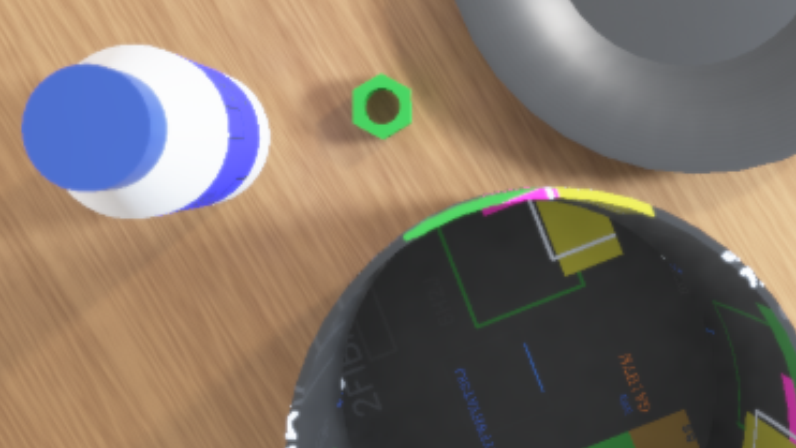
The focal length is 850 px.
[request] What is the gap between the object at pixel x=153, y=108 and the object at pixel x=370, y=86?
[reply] 0.030 meters
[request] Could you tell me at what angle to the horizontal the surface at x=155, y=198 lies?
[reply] 62°
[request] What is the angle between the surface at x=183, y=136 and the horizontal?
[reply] 61°
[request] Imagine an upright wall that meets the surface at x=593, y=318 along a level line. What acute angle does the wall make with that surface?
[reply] 90°
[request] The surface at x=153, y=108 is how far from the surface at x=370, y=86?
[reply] 0.094 meters
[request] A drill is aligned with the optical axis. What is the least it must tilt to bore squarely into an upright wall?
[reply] 85°
